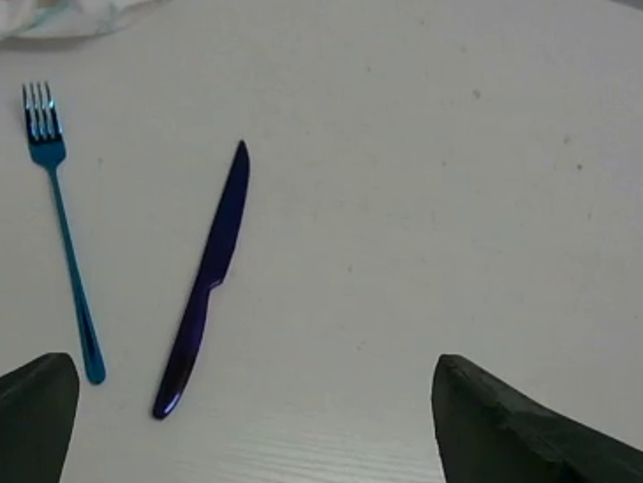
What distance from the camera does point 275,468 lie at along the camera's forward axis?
1.380 ft

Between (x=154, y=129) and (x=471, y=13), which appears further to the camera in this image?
(x=471, y=13)

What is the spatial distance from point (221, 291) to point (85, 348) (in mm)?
95

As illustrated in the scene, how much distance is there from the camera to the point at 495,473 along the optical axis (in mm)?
105

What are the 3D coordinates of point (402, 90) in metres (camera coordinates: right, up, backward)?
(0.064, 0.120, -0.566)

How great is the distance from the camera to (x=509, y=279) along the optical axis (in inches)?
20.48

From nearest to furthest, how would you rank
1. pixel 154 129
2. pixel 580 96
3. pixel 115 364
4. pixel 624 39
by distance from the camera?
pixel 115 364, pixel 154 129, pixel 580 96, pixel 624 39

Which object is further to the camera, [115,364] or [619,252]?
[619,252]

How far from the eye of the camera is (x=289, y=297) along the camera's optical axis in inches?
18.39

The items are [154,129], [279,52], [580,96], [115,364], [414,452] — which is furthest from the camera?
[580,96]

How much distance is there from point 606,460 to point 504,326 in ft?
1.411

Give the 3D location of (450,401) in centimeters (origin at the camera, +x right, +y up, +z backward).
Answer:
(2.5, -3.1, -13.4)

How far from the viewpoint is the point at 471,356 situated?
19.15 inches

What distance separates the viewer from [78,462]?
1.278 ft

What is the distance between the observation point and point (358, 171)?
0.522m

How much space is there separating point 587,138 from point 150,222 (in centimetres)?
37.4

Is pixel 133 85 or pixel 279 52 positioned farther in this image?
pixel 279 52

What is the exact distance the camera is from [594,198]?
1.890ft

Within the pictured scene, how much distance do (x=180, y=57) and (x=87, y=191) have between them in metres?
0.132

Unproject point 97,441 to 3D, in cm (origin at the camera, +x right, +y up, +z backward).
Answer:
(-13.4, -12.0, -39.7)

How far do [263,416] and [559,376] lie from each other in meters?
0.219

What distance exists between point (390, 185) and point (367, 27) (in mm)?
148

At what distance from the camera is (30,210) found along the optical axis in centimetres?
44.1
